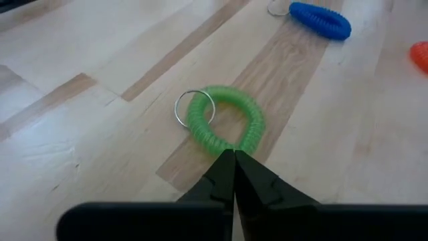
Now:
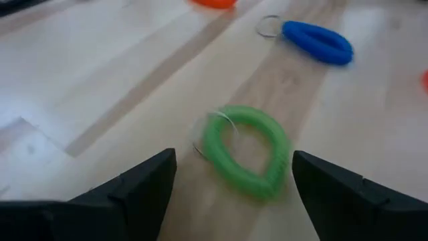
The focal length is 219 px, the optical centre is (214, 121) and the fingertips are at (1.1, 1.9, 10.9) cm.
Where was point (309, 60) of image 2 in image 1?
[314, 36]
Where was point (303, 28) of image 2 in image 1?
[308, 8]
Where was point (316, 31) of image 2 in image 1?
[319, 11]
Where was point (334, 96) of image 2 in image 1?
[333, 65]
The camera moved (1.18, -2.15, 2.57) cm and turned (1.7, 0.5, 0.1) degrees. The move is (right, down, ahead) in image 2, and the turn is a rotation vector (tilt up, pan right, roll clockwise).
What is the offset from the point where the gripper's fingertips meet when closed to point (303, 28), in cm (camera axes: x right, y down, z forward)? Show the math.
Same point in image 1: (308, 8)
Lens distortion: small
With the camera's turn undone = (308, 8) rotated by (-1.7, -0.5, -0.1) degrees = (304, 16)
Parallax in y = 16 − 28 = -12 px
Pixels from centre = 16 − 121 = -105 px
Depth = (focal length × move down − pixels from centre × move ahead) / parallax = (219 × (-2.15) − (-105) × 2.57) / (-12) = (-470.85 − (-269.85)) / (-12) = -201 / (-12) = 16.8 cm
Right of the camera ≈ 7.0 cm
Down from the camera ≈ -7.2 cm
From the fingertips = (right, down, depth) − fingertips = (7.0, -7.2, 16.8) − (1.1, 1.9, 10.9) = (5.9, -9.1, 5.9) cm
Between the fingers? no
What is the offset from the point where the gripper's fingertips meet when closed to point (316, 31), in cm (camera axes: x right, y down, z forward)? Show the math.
Same point in image 1: (319, 11)
Lens distortion: small
With the camera's turn undone = (319, 11) rotated by (-1.7, -0.5, -0.1) degrees = (315, 19)
Parallax in y = 19 − 31 = -12 px
Pixels from centre = 19 − 121 = -102 px
Depth = (focal length × move down − pixels from centre × move ahead) / parallax = (219 × (-2.15) − (-102) × 2.57) / (-12) = (-470.85 − (-262.14)) / (-12) = -208.71 / (-12) = 17.4 cm
Right of the camera = (x − centre x) × depth / focal length = (316 − 214) × 17.4 / 219 = 8.1 cm
Down from the camera = (y − centre y) × depth / focal length = (31 − 121) × 17.4 / 219 = -7.2 cm
From the fingertips = (right, down, depth) − fingertips = (8.1, -7.2, 17.4) − (1.1, 1.9, 10.9) = (7.0, -9.1, 6.5) cm
Between the fingers? no
